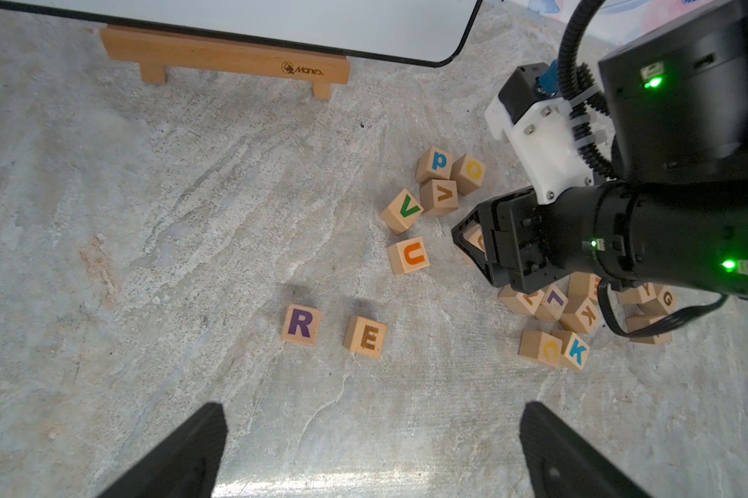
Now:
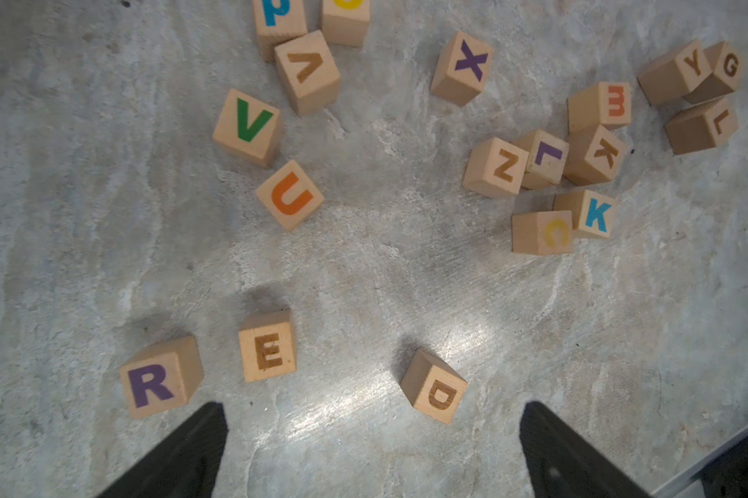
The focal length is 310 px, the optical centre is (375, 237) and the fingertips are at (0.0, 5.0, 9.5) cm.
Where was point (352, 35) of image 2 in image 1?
[467, 189]
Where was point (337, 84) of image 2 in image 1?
[454, 209]
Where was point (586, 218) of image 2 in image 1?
[570, 349]
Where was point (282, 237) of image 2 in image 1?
[389, 276]
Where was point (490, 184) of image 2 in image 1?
[519, 301]
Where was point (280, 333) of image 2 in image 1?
[380, 329]
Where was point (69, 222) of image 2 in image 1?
[285, 212]
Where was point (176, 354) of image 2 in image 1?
[317, 313]
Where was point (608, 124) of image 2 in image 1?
[592, 299]
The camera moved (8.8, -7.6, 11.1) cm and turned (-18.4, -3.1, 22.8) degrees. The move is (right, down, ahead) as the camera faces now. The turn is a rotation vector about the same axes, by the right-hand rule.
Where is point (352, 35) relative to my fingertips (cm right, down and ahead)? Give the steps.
Match in image 1: (467, 189)
Lens distortion: small
With the camera's turn undone = (467, 189) rotated by (18.4, 3.1, -22.8) degrees = (447, 36)
Shift in x = 447 - 352 = 95 px
Pixels from centre = 447 - 375 = 72 px
Depth = (focal length * move right - pixels from centre * move ahead) / shift = (310 * 8.8 - 72 * 11.1) / 95 = (2728 - 799.2) / 95 = 1928.8 / 95 = 20.3 cm
Right of the camera: about -1.5 cm
Down from the camera: about -12.5 cm
Offset = (right, down, depth) - fingertips = (-1.5, -12.5, 20.3) - (0.0, 5.0, 9.5) = (-1.5, -17.5, 10.8) cm
Would the fingertips close on that exact spot? no
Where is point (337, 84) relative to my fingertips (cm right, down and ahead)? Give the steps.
Match in image 1: (454, 209)
Lens distortion: small
With the camera's turn undone = (454, 209) rotated by (18.4, 3.1, -22.8) degrees = (441, 66)
Shift in x = 441 - 337 = 104 px
Pixels from centre = 441 - 375 = 66 px
Depth = (focal length * move right - pixels from centre * move ahead) / shift = (310 * 8.8 - 66 * 11.1) / 104 = (2728 - 732.6) / 104 = 1995.4 / 104 = 19.2 cm
Right of the camera: about -2.3 cm
Down from the camera: about -8.9 cm
Offset = (right, down, depth) - fingertips = (-2.3, -8.9, 19.2) - (0.0, 5.0, 9.5) = (-2.3, -13.9, 9.7) cm
Would the fingertips close on that exact spot? no
